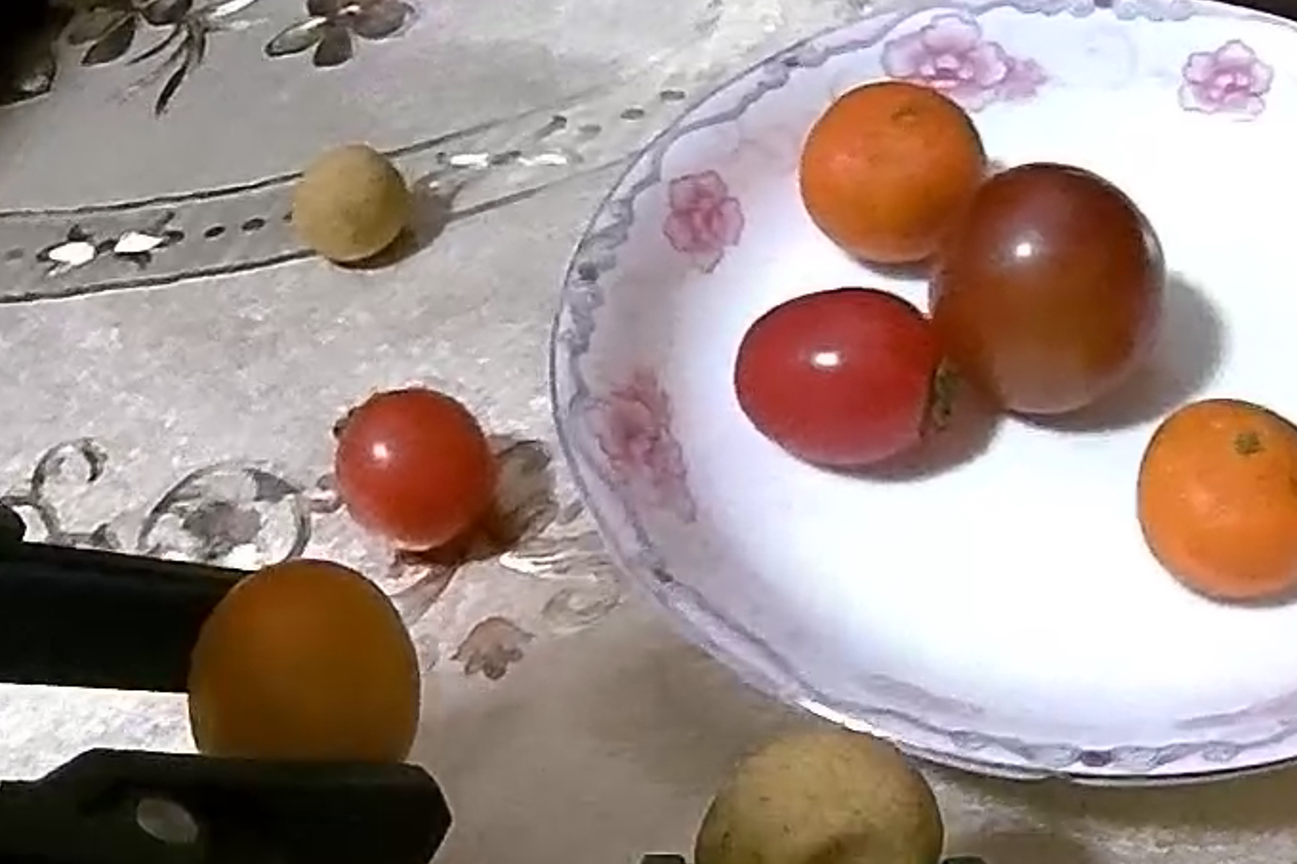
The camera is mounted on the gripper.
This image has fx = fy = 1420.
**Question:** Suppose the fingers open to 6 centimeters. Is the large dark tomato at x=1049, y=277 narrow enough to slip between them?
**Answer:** Yes.

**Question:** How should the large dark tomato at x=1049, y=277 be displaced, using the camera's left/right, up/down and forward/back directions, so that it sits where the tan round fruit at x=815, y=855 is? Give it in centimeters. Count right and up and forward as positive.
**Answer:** (-3.7, -7.4, -8.5)

